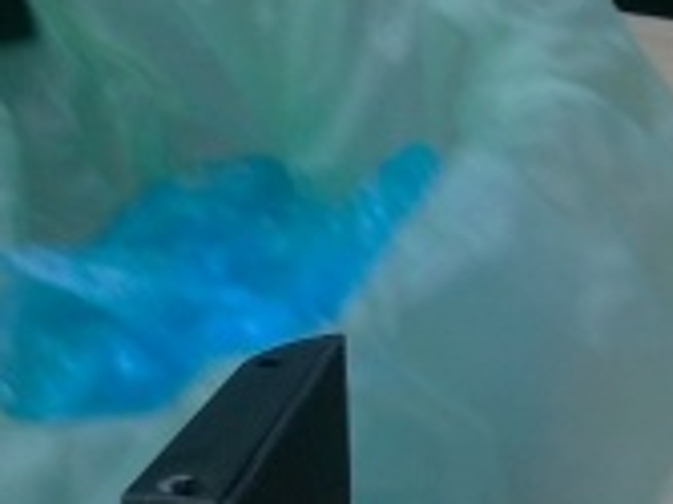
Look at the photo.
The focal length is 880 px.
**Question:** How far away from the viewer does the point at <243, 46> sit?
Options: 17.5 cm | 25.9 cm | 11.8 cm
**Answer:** 25.9 cm

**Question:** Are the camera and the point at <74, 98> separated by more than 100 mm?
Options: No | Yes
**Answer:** Yes

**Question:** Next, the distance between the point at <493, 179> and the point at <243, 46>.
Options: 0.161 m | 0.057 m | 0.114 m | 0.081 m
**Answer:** 0.114 m

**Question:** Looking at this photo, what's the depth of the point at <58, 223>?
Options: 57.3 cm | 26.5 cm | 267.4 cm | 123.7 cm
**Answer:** 26.5 cm

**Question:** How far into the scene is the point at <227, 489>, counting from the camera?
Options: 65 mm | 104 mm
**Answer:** 65 mm

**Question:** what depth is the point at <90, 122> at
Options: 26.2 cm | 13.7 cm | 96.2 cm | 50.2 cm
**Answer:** 26.2 cm

